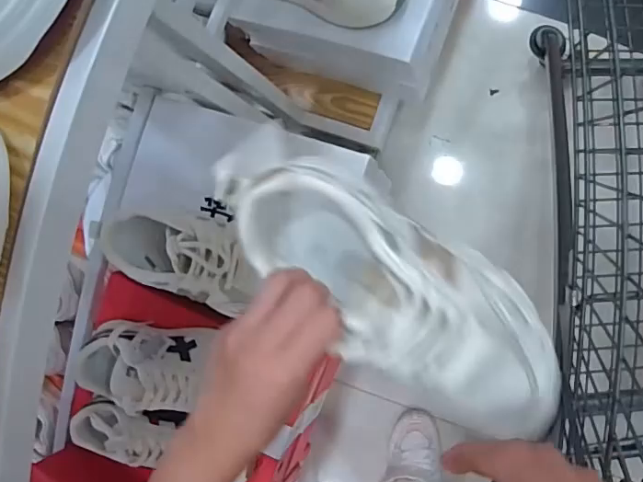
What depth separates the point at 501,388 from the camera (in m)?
0.333

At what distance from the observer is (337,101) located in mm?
986

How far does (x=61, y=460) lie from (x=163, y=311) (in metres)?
0.263

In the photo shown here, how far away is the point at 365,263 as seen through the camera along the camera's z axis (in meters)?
0.370

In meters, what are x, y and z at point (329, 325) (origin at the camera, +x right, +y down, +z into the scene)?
(0.004, 0.046, 0.310)

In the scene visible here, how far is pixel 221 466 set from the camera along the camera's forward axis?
31.4cm

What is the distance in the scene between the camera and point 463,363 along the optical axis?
1.096 ft

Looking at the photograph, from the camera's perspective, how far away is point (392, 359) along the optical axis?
328mm

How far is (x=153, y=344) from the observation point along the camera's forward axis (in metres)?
0.623

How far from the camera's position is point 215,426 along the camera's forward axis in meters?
0.318

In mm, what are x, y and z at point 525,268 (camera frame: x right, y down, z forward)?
(355, 47, 945)

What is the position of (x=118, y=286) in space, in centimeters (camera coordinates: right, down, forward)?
(-25.0, 5.4, 66.2)

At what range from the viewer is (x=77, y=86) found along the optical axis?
0.238 meters
